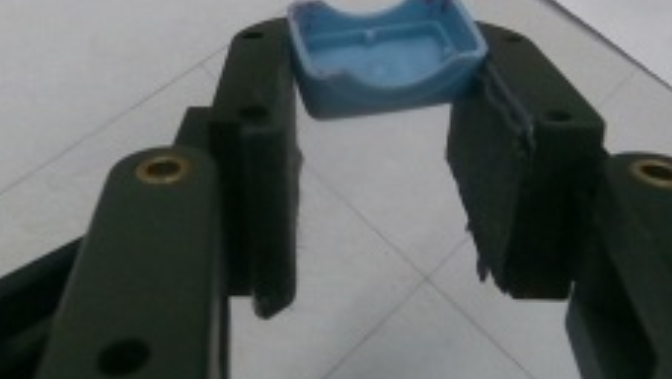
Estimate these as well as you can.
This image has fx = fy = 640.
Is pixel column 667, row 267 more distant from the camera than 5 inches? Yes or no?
No
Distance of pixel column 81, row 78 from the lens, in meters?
0.19
